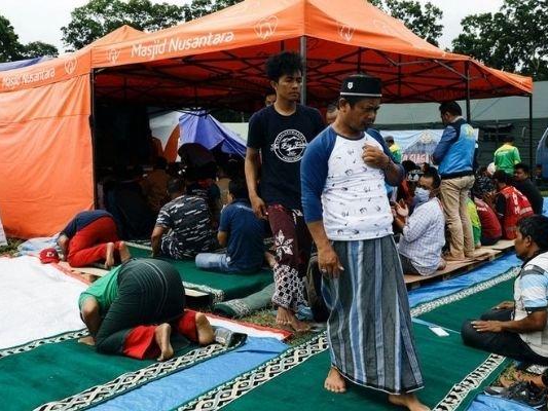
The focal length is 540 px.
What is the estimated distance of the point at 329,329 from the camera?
276 centimetres

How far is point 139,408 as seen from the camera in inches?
105

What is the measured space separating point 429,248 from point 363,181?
2.96 metres

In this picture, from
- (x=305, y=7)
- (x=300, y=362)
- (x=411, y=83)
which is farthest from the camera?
(x=411, y=83)

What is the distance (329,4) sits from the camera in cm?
558

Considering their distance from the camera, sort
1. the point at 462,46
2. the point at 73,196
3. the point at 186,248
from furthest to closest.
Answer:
the point at 462,46, the point at 73,196, the point at 186,248

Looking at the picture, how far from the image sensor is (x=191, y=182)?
22.0ft

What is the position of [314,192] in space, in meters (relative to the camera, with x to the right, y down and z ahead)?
(0.19, -0.06, 2.60)

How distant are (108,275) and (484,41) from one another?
34.0 metres

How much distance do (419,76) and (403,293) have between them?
24.8 feet

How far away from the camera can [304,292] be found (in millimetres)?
4097

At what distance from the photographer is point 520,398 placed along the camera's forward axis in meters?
2.81

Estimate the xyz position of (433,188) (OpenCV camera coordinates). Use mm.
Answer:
(1613, -172, 5460)

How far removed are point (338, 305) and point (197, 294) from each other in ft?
6.78

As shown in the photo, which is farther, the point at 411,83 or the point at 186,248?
the point at 411,83

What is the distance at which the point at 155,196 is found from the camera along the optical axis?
28.1 ft

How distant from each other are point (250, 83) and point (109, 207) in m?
3.83

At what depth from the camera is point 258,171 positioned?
3856 millimetres

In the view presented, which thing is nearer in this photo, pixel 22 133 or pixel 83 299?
pixel 83 299

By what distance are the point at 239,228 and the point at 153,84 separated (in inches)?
230

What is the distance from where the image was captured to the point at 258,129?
369 cm

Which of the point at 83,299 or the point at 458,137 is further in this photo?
the point at 458,137

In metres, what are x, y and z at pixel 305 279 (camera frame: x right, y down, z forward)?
(0.23, 0.55, 3.96)
